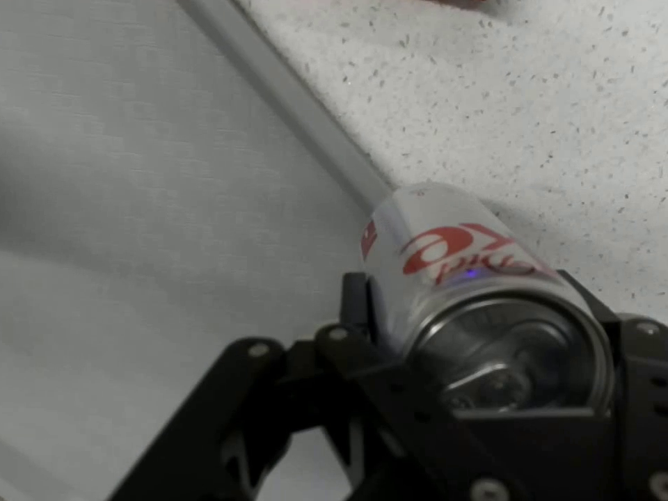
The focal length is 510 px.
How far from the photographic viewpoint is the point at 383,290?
140mm

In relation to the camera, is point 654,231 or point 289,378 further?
point 654,231

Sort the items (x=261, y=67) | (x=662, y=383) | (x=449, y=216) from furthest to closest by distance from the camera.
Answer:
(x=261, y=67) → (x=449, y=216) → (x=662, y=383)

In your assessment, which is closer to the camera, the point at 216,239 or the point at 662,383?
the point at 662,383

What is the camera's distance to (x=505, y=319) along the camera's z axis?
0.113 m

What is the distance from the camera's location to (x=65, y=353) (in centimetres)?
29.0

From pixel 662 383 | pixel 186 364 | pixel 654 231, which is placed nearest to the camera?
pixel 662 383

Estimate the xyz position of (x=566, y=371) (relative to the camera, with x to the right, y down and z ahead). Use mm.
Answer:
(55, 29, 118)

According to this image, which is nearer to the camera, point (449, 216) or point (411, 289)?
point (411, 289)

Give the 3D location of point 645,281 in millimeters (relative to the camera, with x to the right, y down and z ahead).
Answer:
(164, 16, 260)

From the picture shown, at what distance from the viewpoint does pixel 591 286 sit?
262 millimetres

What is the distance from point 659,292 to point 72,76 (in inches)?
12.04

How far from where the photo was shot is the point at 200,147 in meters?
0.241

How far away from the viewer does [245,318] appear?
0.277 meters

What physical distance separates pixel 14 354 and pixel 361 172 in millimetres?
218

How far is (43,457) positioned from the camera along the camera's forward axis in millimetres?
321

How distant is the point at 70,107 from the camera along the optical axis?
236 mm

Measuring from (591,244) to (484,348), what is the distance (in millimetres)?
171

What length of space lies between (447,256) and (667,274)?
196mm

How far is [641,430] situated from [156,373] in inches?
10.35

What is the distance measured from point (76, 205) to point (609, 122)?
0.255m

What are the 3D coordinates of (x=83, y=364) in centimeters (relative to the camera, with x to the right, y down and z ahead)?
(-13.9, 6.4, 29.3)

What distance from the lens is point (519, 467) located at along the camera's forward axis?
3.30 inches
